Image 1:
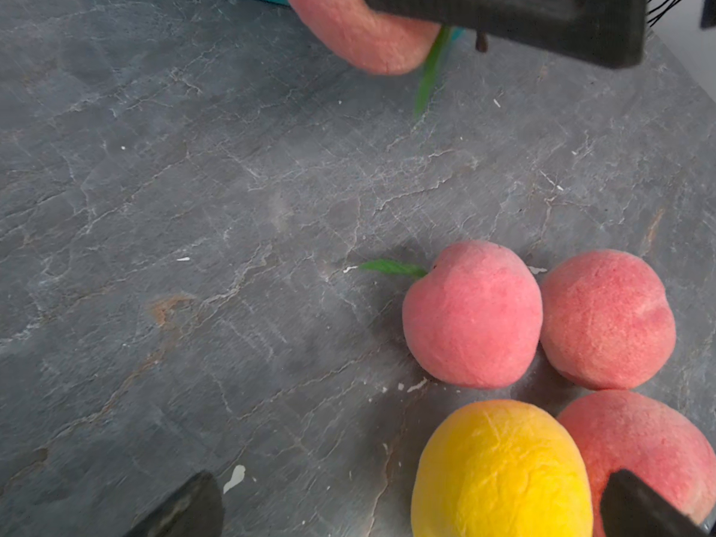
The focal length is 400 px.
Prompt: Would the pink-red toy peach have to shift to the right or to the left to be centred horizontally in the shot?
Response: Left

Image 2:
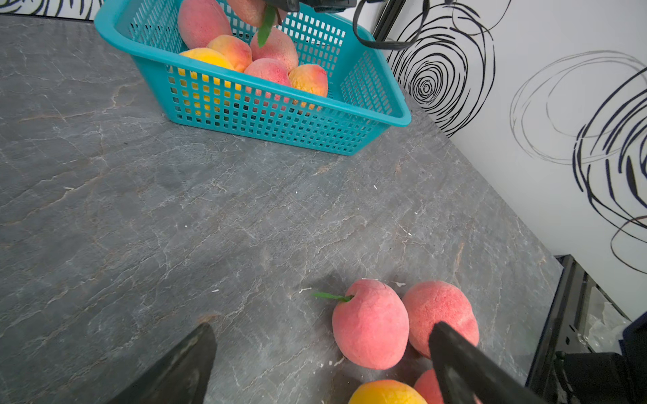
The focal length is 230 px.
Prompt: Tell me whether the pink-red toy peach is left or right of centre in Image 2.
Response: Left

